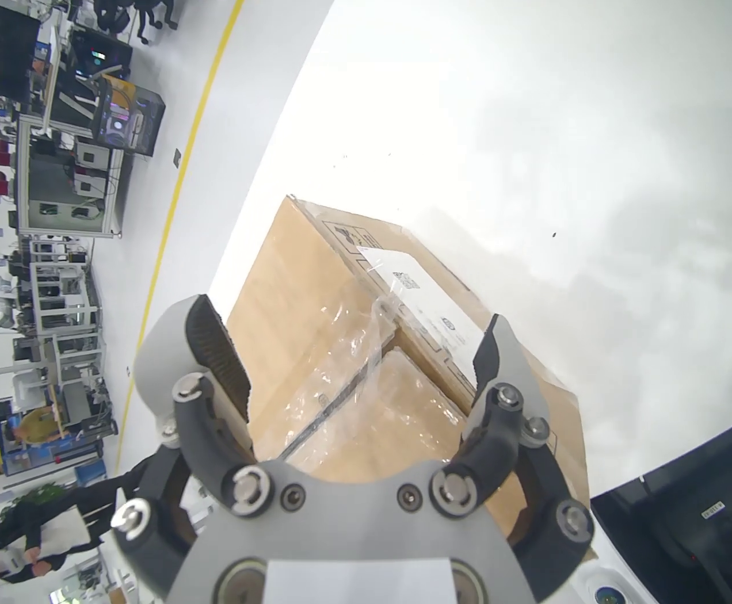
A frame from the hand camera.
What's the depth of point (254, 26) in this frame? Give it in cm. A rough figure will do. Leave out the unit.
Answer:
137
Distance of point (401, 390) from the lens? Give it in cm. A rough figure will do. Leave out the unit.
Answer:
14
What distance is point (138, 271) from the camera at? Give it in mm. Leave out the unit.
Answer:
2634
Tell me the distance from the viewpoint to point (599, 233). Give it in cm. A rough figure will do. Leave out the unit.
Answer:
22
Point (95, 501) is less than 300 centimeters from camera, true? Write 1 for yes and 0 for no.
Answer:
1
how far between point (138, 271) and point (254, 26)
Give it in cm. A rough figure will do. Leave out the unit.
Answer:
243
